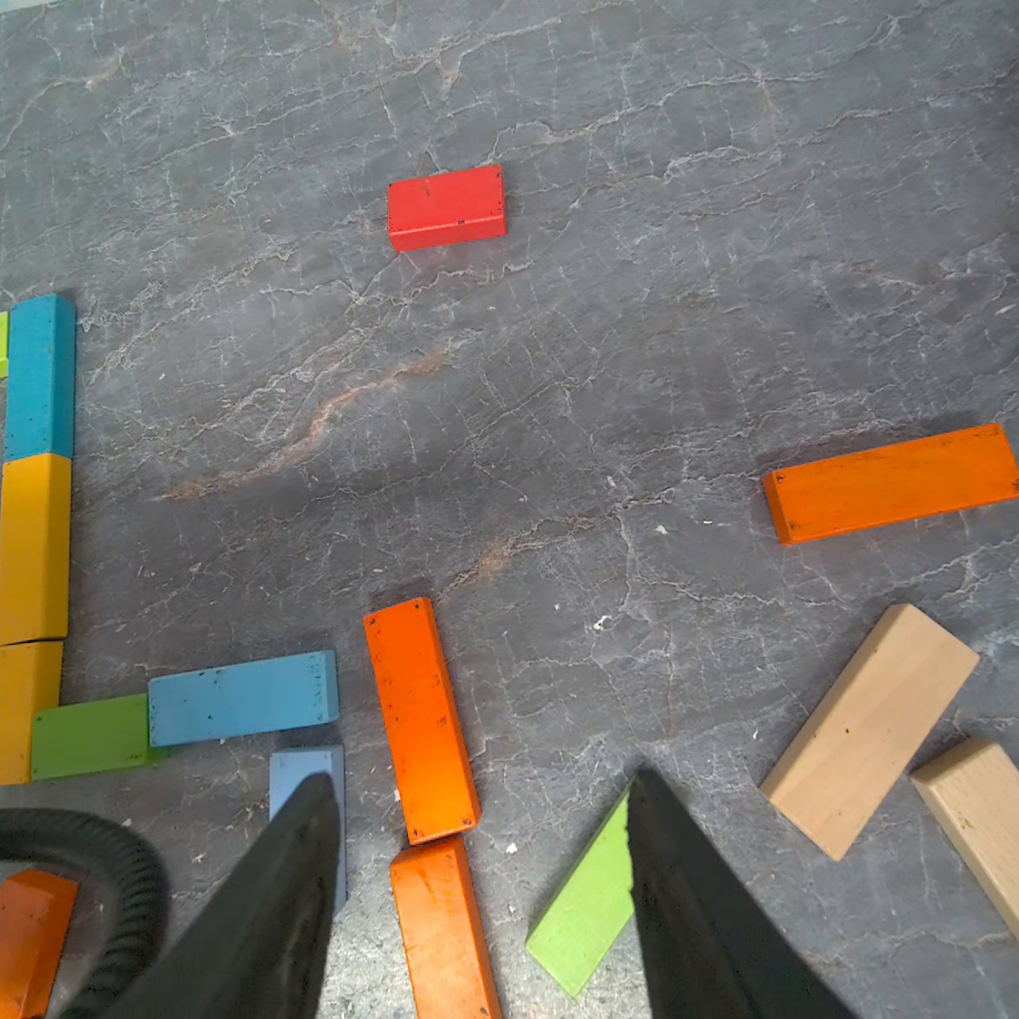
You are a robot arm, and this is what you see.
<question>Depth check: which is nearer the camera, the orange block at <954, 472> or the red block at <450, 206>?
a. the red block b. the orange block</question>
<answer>b. the orange block</answer>
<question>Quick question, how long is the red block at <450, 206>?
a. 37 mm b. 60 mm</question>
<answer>b. 60 mm</answer>
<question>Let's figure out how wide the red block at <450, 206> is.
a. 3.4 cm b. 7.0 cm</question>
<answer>a. 3.4 cm</answer>
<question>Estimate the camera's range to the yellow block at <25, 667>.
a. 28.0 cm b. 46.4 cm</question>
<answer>a. 28.0 cm</answer>
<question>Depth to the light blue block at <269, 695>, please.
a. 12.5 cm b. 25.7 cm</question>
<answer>b. 25.7 cm</answer>
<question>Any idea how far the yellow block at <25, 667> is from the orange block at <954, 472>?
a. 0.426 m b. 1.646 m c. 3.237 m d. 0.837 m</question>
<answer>a. 0.426 m</answer>
